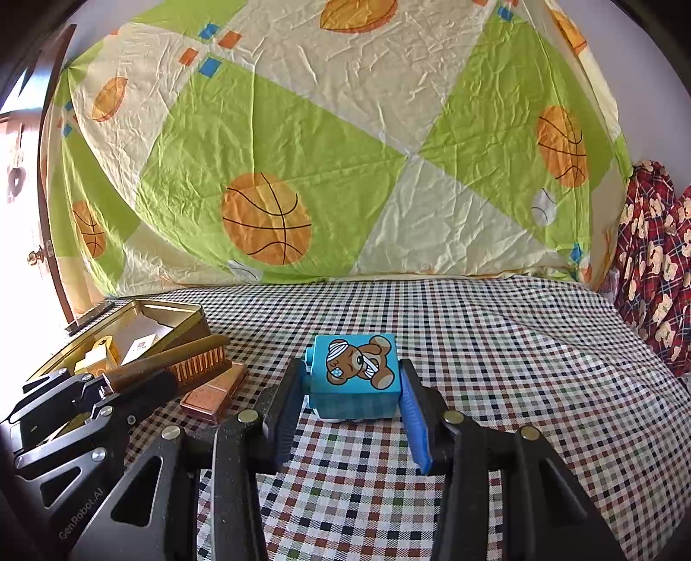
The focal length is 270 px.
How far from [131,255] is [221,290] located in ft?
0.860

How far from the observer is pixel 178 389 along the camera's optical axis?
12.0 cm

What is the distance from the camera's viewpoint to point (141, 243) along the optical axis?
1.449ft

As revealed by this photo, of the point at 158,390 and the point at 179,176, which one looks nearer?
the point at 158,390

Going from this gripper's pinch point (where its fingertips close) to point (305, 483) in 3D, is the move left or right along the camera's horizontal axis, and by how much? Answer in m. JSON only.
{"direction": "left", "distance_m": 0.030}

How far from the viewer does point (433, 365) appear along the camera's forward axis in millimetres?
250

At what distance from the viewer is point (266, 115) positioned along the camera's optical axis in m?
0.328

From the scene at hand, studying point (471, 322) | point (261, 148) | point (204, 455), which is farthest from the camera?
point (261, 148)

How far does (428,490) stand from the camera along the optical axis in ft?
0.441

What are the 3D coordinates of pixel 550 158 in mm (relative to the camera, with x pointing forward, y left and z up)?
(318, -355, 245)

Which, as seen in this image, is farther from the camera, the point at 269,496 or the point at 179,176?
the point at 179,176

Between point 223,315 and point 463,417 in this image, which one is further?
point 223,315

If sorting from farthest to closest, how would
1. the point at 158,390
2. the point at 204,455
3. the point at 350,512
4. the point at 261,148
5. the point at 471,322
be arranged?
the point at 261,148
the point at 471,322
the point at 350,512
the point at 158,390
the point at 204,455

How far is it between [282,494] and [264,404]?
0.357 ft

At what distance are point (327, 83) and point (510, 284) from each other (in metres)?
0.440

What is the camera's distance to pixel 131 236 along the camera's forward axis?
43.4 cm

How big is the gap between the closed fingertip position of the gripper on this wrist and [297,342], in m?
0.194

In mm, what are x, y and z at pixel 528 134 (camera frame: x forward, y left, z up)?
(309, -306, 276)

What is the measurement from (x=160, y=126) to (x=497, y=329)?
0.646 m

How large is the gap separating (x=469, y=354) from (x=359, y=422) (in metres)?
0.143

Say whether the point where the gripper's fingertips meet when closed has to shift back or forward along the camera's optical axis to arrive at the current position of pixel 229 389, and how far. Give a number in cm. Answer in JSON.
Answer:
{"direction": "forward", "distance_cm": 8.7}

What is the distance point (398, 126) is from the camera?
332 millimetres

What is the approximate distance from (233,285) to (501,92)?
60.9 cm

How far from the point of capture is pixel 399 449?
0.169m

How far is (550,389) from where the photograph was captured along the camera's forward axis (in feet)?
0.621

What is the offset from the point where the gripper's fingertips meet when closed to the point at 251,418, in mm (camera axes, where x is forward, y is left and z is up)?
(-53, 33, -3)

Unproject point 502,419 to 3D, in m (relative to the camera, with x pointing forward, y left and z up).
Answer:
(0.175, -0.127, -0.101)
